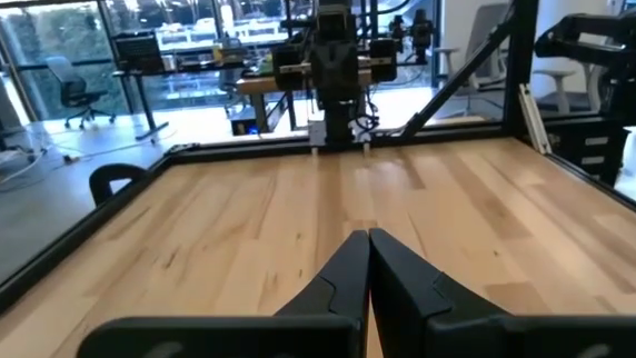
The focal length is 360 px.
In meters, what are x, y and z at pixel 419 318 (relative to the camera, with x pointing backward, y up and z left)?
(-0.060, -0.024, -0.017)

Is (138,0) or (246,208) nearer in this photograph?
(246,208)

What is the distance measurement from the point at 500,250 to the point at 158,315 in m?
0.354

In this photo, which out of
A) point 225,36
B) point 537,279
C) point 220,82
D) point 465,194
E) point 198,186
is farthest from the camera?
point 220,82

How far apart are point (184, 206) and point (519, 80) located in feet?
2.199

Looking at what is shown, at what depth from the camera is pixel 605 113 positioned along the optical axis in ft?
2.328

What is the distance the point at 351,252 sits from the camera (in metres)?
0.086

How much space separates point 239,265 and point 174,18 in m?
3.809

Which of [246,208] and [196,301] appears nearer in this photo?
[196,301]

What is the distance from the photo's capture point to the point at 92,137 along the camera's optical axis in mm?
3978

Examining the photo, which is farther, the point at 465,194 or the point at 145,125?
the point at 145,125

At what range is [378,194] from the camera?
20.95 inches

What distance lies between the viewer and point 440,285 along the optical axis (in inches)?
2.68

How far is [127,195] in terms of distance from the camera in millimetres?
604

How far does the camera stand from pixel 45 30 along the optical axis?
382.8 cm

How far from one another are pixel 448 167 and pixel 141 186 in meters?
0.532

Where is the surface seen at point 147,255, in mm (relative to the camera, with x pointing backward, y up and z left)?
(-439, -92, 205)

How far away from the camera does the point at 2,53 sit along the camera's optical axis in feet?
12.655

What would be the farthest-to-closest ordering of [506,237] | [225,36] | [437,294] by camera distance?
[225,36] → [506,237] → [437,294]

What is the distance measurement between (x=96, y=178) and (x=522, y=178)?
2.369ft

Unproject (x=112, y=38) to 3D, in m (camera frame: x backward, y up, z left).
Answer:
(-3.443, 1.320, 1.923)

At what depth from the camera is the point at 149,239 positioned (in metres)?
0.472

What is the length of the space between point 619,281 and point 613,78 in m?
0.574
